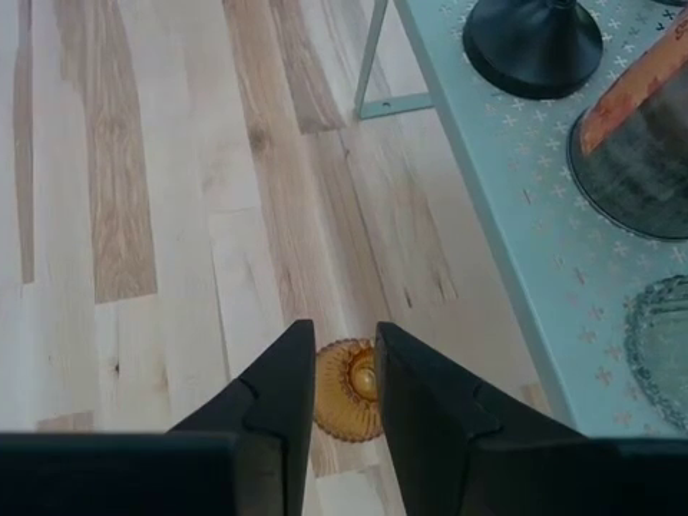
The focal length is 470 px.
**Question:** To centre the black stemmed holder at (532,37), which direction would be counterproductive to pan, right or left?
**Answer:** left

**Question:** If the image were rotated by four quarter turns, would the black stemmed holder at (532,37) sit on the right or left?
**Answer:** right

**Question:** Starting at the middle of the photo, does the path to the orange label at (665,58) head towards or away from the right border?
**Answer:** towards

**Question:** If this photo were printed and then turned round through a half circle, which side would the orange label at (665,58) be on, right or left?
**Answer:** left

